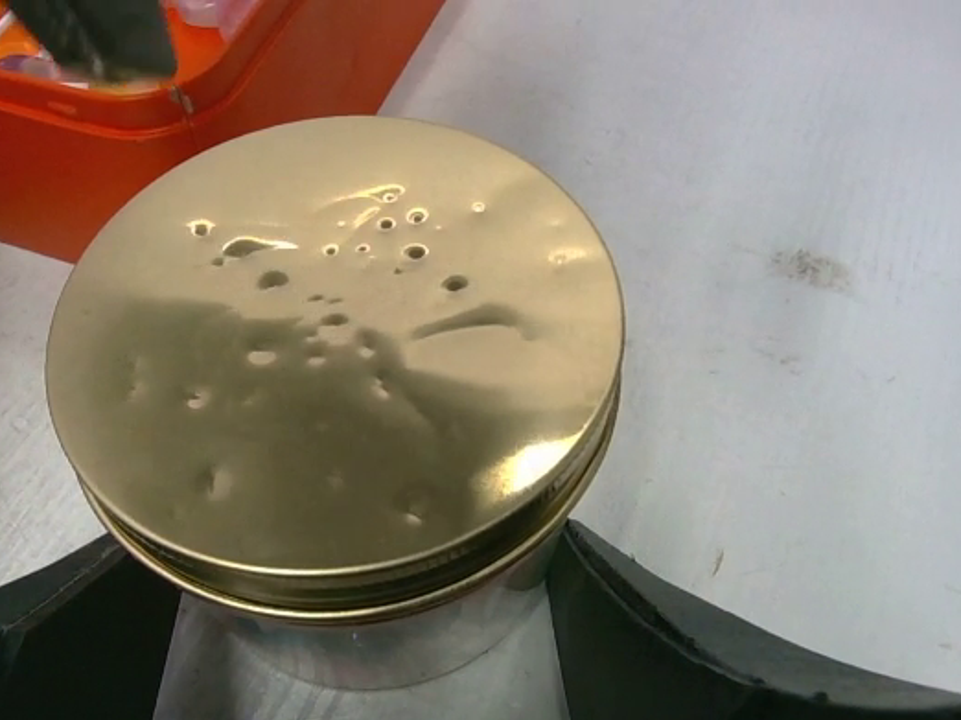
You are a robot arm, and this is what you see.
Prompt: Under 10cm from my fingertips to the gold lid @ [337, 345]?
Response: yes

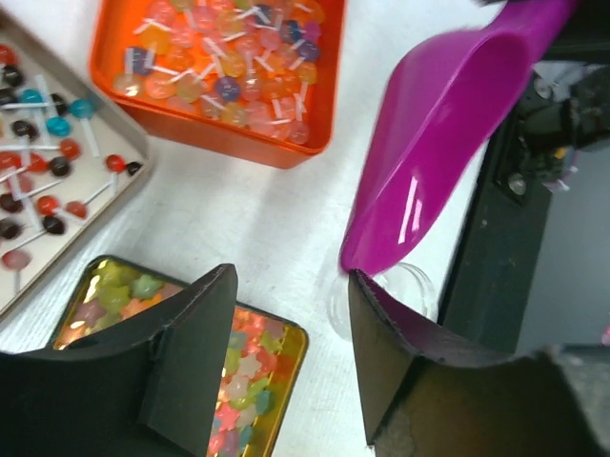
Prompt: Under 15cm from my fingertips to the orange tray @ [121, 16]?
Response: no

